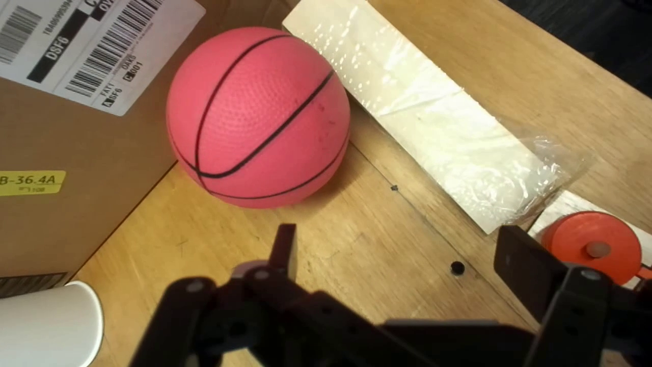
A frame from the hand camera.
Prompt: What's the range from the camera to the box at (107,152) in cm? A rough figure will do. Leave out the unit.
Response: 30

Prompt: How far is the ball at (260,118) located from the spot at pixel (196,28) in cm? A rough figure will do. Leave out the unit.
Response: 12

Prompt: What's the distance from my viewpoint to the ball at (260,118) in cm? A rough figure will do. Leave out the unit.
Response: 19

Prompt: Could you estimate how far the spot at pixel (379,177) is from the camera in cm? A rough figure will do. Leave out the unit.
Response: 28

